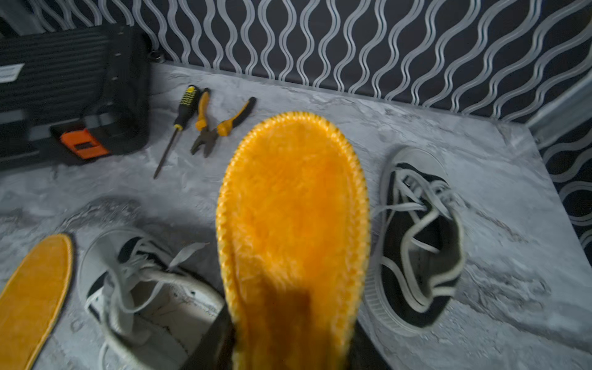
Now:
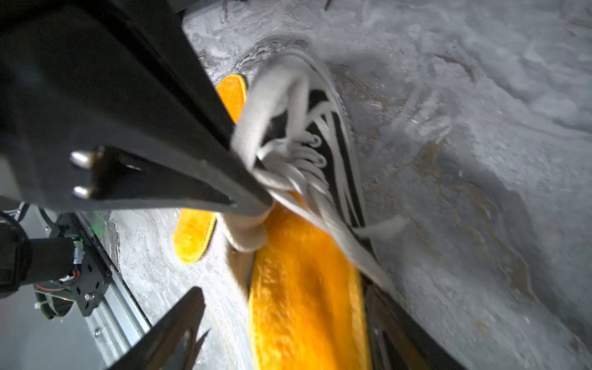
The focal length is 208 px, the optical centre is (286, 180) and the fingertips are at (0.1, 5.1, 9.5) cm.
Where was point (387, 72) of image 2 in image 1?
[199, 222]
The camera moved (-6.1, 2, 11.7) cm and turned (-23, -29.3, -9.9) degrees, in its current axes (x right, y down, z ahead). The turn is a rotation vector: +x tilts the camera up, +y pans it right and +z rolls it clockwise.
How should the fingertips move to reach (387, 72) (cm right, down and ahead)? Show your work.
Same point in image 1: (199, 222)
Lens distortion: small
Without the rotation = (199, 222) rotated by (23, 29.3, 9.9) degrees = (312, 130)
Shift in x = 312 - 387 = -75 px
Pixels from centre = 312 - 286 = 26 px
Depth = (focal length * move right - pixels from centre * move ahead) / shift = (208 * (-6.1) - 26 * 11.7) / (-75) = (-1268.8 - 304.2) / (-75) = -1573 / (-75) = 21.0 cm
Right of the camera ~ 10.2 cm
Down from the camera ~ -10.2 cm
Offset = (right, down, depth) - fingertips = (10.2, -10.2, 21.0) - (0.1, 5.1, 9.5) = (10.1, -15.3, 11.5) cm
Would closing now pinch that exact spot? no
